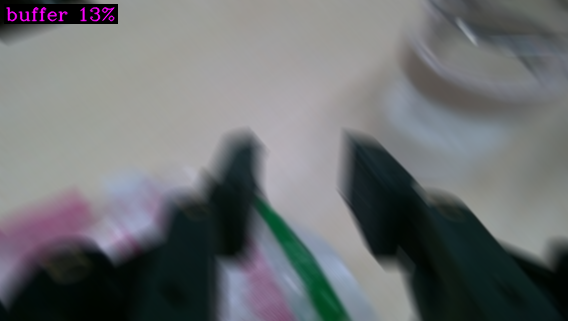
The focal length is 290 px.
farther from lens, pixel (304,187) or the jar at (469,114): Pixel (304,187).
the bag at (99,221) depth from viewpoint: 6.3 in.
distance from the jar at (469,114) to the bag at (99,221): 8.1 in.
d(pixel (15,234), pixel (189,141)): 4.8 in.
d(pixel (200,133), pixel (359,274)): 6.5 in.
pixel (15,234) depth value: 6.6 in.
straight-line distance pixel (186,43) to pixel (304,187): 8.7 in.
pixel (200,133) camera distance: 9.7 in.
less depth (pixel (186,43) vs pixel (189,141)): Pixel (189,141).
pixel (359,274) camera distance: 7.0 in.
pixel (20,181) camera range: 8.7 in.
